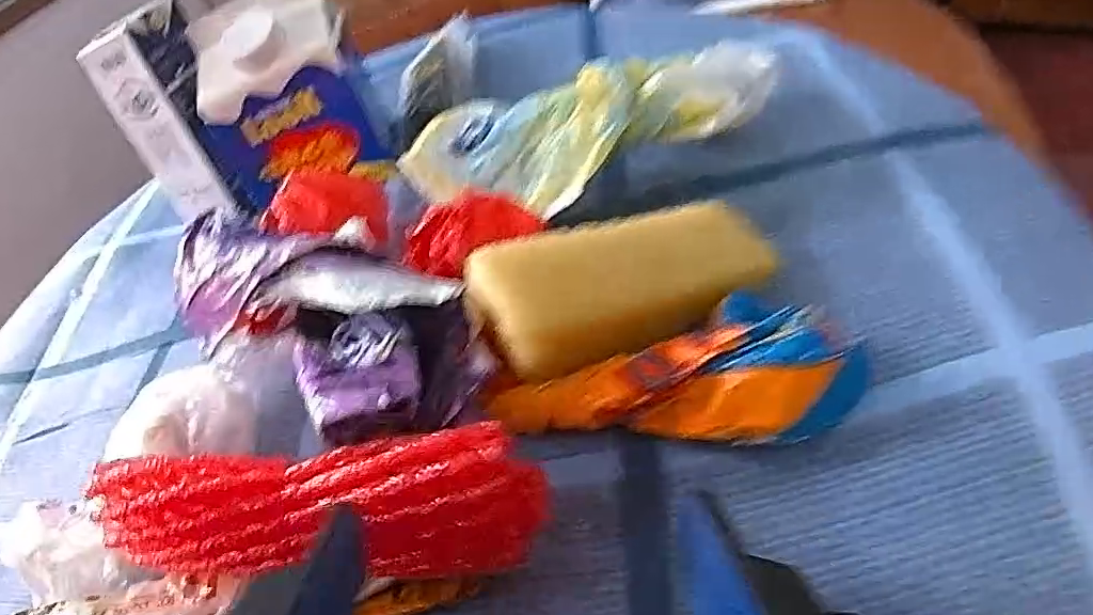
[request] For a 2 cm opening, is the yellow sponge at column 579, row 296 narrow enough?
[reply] nope
